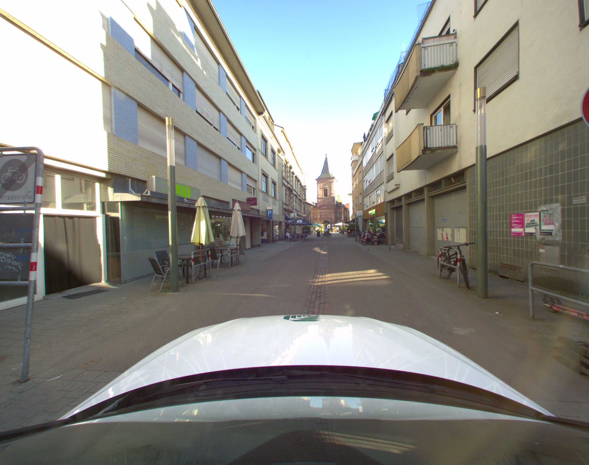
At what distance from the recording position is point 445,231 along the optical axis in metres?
10.5

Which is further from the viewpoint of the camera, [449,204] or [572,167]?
[449,204]

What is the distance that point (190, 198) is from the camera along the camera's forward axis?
28.9 feet

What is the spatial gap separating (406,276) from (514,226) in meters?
3.15

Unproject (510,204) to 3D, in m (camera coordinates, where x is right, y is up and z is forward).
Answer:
(6.01, 0.76, 6.25)

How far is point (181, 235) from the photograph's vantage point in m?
9.51

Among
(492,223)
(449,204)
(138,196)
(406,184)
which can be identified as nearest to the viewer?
(138,196)

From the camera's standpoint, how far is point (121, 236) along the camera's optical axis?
6.53 meters

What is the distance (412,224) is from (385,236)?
464 cm

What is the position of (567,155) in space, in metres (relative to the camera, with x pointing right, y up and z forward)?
(5.78, 1.61, 4.75)

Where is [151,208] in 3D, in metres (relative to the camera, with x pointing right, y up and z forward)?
(-5.21, 0.78, 7.81)

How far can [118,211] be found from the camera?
649 cm

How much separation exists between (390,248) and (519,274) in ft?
31.2

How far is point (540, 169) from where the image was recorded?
5.33 metres

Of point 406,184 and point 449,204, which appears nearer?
point 449,204

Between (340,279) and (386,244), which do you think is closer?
(340,279)

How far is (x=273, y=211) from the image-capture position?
22751mm

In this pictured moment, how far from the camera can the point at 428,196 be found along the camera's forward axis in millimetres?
11582

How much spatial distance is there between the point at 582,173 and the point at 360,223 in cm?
3244

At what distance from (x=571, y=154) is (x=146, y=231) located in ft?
37.5

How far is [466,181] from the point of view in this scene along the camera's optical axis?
823 cm

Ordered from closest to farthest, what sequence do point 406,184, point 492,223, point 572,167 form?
point 572,167 < point 492,223 < point 406,184

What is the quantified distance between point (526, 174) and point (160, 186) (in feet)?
34.7
